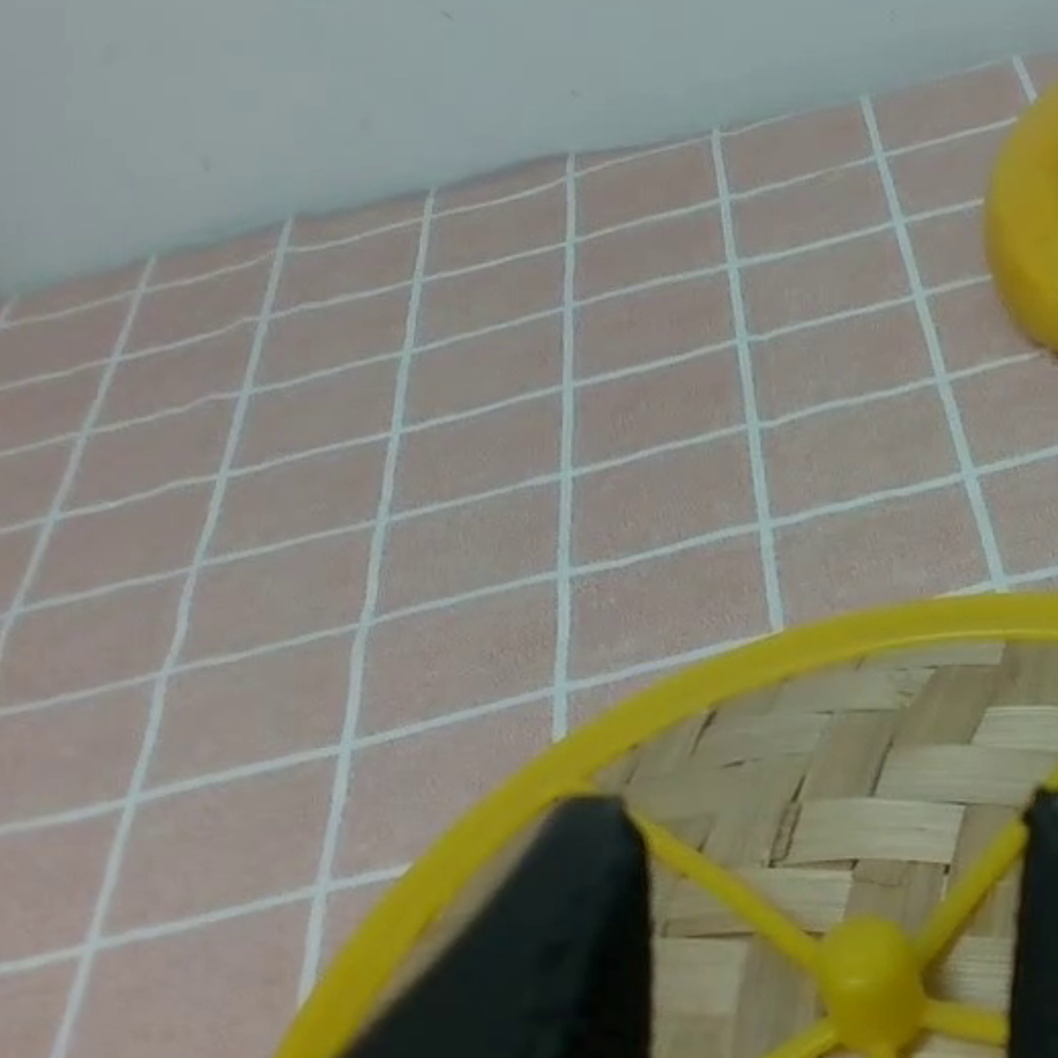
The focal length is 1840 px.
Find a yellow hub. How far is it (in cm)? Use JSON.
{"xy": [869, 961], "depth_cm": 25.6}
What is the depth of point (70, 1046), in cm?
31.4
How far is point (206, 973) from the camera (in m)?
0.320
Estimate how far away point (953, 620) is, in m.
0.332
